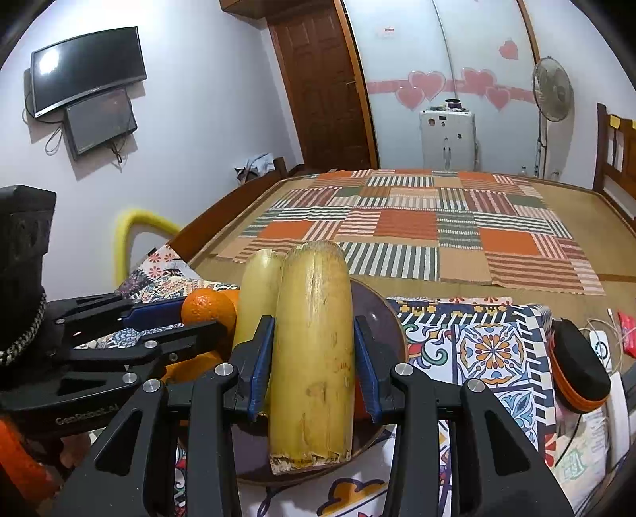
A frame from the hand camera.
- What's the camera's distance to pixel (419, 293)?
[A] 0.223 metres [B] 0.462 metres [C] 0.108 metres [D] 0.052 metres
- B
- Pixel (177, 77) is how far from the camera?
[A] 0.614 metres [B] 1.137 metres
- B
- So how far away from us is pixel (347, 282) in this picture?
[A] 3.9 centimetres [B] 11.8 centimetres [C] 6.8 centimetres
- B
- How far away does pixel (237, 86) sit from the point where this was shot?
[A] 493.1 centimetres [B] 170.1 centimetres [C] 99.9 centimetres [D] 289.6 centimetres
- B
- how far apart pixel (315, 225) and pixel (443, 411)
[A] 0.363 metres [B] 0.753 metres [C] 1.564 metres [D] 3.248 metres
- B
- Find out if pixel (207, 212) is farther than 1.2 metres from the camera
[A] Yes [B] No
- B
